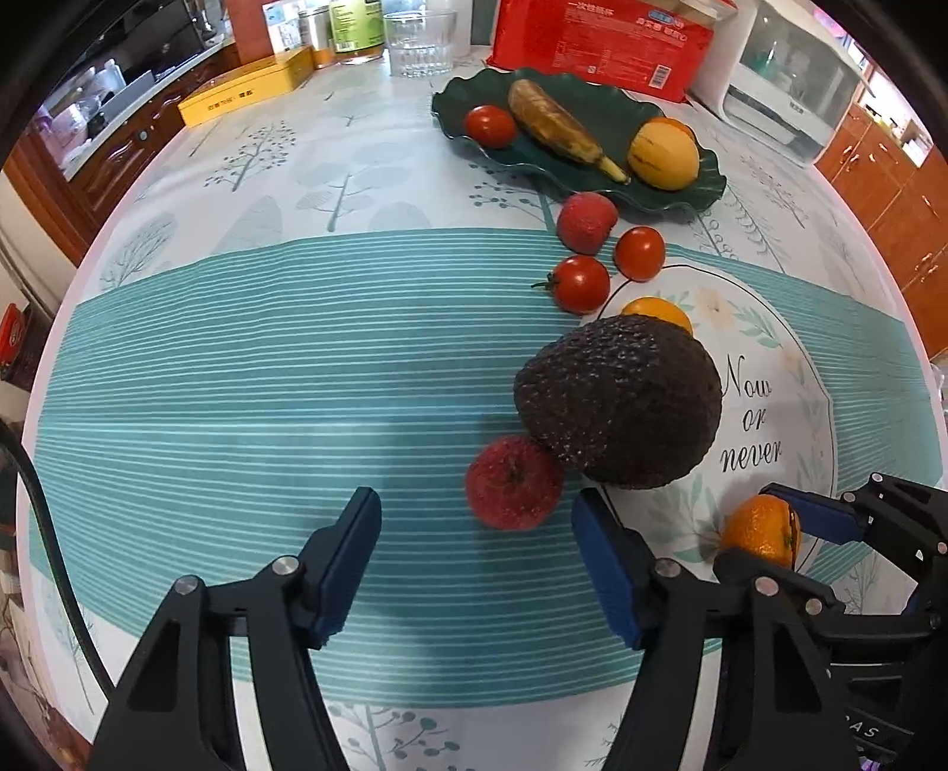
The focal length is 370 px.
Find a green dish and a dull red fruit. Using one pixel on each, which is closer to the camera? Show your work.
Green dish: pixel (700, 190), depth ≈ 19.8 cm
Dull red fruit: pixel (513, 482), depth ≈ 11.2 cm
Compare the depths: 11.2 < 19.8
Answer: dull red fruit
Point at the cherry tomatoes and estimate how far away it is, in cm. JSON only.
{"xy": [581, 282], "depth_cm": 15.0}
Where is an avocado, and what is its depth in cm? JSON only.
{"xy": [620, 399], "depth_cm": 9.8}
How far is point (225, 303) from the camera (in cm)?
16.4
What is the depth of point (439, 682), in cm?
10.8
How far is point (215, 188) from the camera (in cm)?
20.6
